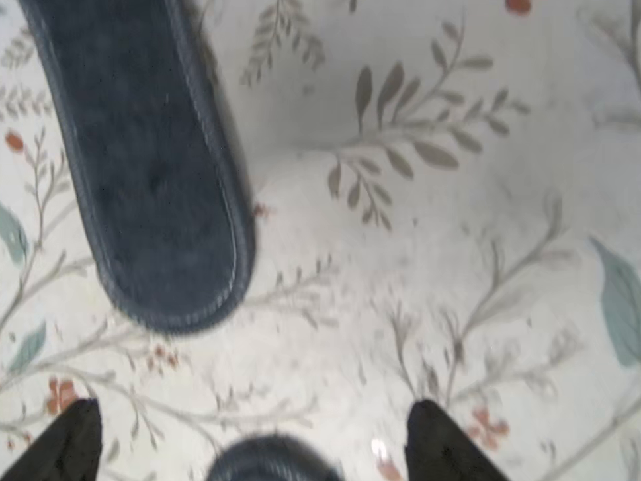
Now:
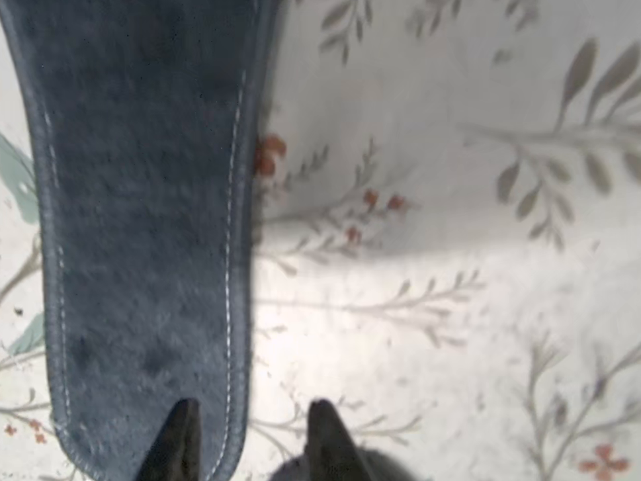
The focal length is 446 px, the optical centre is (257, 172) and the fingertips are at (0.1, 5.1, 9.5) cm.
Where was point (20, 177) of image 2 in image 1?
[10, 229]
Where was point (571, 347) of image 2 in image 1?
[423, 314]
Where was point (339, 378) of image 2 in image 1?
[246, 367]
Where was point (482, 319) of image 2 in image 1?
[344, 298]
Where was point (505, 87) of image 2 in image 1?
[315, 111]
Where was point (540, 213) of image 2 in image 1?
[365, 201]
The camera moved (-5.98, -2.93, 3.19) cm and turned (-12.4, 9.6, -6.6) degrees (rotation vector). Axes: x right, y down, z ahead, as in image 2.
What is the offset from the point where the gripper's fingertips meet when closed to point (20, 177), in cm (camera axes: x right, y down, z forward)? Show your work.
Same point in image 1: (10, 229)
Lens distortion: small
Corrected for the turn = (10, 229) rotated by (12.4, -9.6, 6.6) degrees = (-100, 96)
Shift in x = -100 - 20 = -120 px
Pixels from centre = -100 - 257 = -357 px
Depth = (focal length * move right - pixels from centre * move ahead) / shift = (446 * (-5.98) - (-357) * 3.19) / (-120) = (-2667.08 - (-1138.83)) / (-120) = -1528.25 / (-120) = 12.7 cm
Right of the camera = (x - centre x) * depth / focal length = (20 - 257) * 12.7 / 446 = -6.7 cm
Down from the camera = (y - centre y) * depth / focal length = (177 - 172) * 12.7 / 446 = 0.1 cm
From the fingertips = (right, down, depth) - fingertips = (-6.7, 0.1, 12.7) - (0.1, 5.1, 9.5) = (-6.8, -5.0, 3.2) cm
Is that point where the fingertips would close? no
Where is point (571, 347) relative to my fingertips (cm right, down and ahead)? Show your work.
Same point in image 1: (423, 314)
Lens distortion: small
Corrected for the turn = (423, 314) rotated by (12.4, -9.6, 6.6) degrees = (326, 222)
Shift in x = 326 - 571 = -245 px
Pixels from centre = 326 - 257 = 69 px
Depth = (focal length * move right - pixels from centre * move ahead) / shift = (446 * (-5.98) - 69 * 3.19) / (-245) = (-2667.08 - 220.11) / (-245) = -2887.19 / (-245) = 11.8 cm
Right of the camera: about 8.4 cm
Down from the camera: about 4.3 cm
From the fingertips = (right, down, depth) - fingertips = (8.4, 4.3, 11.8) - (0.1, 5.1, 9.5) = (8.3, -0.8, 2.3) cm
Is that point where the fingertips would close? no
